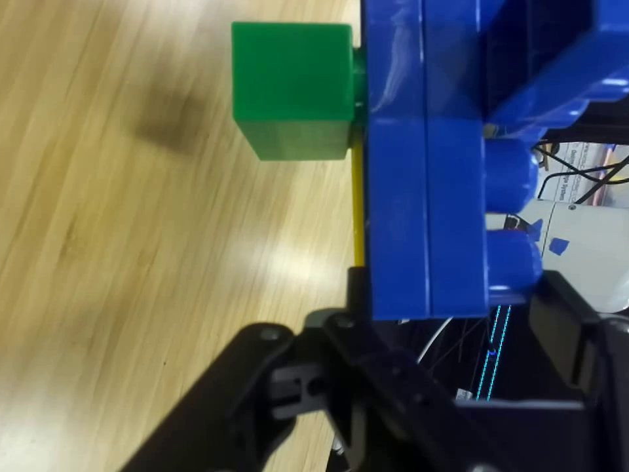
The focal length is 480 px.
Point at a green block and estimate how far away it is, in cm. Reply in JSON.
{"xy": [291, 56], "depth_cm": 13.3}
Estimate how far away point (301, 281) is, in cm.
29.5
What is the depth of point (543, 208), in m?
0.518
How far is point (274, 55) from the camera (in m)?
0.133
